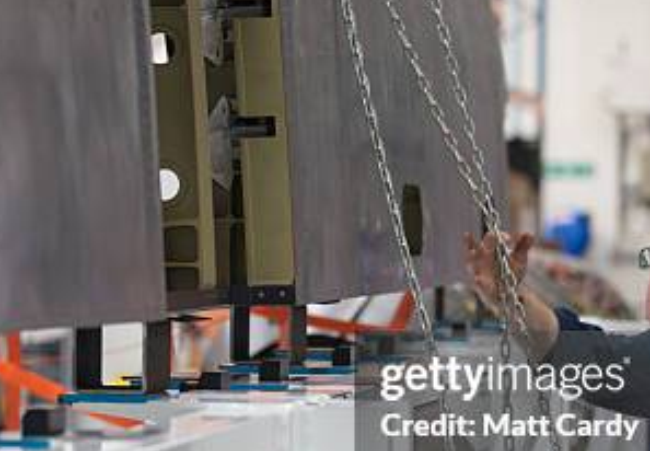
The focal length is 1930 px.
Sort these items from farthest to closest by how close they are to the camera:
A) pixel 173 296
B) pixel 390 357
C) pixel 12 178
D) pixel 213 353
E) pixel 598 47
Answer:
pixel 598 47, pixel 213 353, pixel 390 357, pixel 173 296, pixel 12 178

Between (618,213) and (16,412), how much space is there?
43.0 ft

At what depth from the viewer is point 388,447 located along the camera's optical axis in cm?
420

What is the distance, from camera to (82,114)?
3.38 meters

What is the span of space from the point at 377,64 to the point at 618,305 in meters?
7.61

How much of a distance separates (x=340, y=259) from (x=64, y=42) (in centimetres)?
187

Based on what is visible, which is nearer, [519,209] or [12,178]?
[12,178]

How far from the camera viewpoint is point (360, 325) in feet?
23.9

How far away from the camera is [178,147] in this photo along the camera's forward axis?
455 centimetres

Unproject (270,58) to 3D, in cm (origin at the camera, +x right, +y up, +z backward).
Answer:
(-13, 41, -475)

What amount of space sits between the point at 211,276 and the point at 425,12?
90.5 inches

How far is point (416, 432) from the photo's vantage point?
195 inches

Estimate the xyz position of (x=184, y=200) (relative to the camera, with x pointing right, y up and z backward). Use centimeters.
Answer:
(-33, 6, -449)

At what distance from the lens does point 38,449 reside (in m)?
3.09

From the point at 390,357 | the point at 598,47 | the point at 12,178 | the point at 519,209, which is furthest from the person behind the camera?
the point at 598,47

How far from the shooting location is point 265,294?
474 cm

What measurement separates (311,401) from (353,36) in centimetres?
92

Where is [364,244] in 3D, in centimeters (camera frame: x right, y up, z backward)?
(11, -5, -535)

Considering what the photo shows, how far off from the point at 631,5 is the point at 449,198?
47.0ft

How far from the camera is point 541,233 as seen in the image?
19.5m

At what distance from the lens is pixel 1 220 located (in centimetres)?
309

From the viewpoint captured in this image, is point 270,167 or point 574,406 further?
point 574,406

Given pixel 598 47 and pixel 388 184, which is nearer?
pixel 388 184
